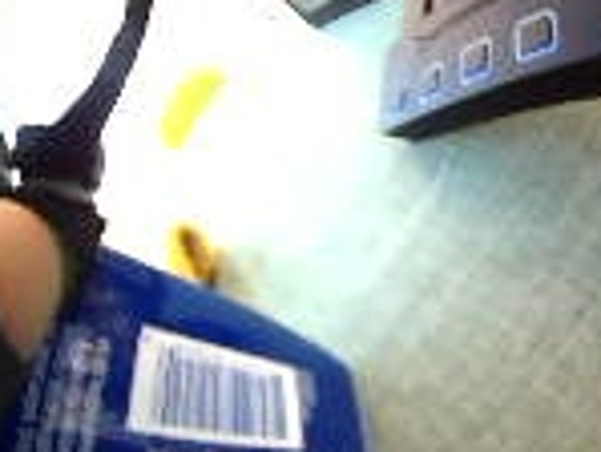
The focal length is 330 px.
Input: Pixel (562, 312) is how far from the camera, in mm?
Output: Approximately 62 mm
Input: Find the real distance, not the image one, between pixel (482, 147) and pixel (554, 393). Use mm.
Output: Approximately 80 mm
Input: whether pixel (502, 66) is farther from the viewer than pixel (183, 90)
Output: No
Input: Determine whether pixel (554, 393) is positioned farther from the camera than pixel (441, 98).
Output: No
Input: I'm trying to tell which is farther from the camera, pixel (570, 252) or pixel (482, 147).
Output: Pixel (482, 147)
